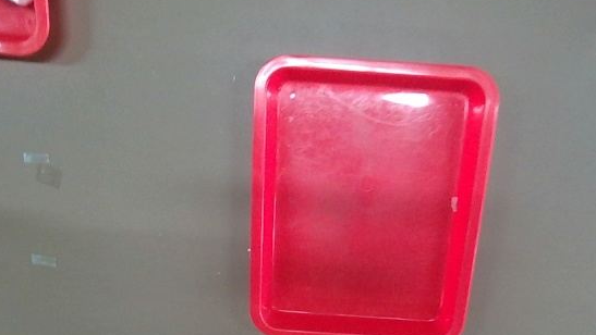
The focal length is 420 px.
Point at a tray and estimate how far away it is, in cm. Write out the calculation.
Pixel: (369, 206)
Edge pixels: (252, 195), (482, 209)
Size in the image = sqrt((482 - 252)^2 + (209 - 195)^2) = 230 px
Physical size ≈ 26.3 cm
Depth = focal length * physical size / size in the image = 420 * 26.3 / 230 = 48.0 cm
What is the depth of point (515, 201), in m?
0.506
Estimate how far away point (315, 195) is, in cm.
50.9
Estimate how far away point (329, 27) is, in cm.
46.3
